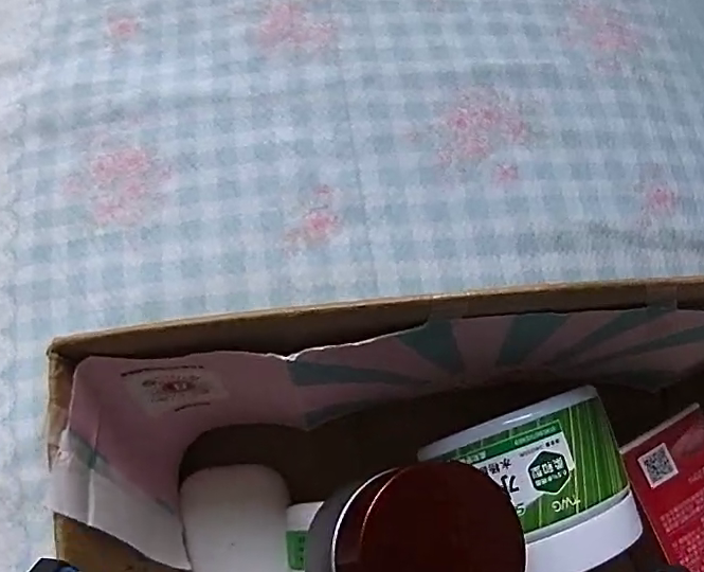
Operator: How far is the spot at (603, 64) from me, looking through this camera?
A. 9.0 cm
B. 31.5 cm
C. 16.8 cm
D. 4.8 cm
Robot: B
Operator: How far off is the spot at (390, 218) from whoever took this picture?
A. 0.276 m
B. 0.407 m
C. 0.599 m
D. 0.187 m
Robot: A
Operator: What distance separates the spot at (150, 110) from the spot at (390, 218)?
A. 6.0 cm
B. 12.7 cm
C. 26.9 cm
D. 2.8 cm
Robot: B
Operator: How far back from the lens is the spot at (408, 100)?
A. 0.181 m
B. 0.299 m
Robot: B
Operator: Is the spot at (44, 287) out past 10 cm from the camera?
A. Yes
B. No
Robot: A
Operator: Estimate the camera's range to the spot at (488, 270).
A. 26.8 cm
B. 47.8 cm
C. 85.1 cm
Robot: A
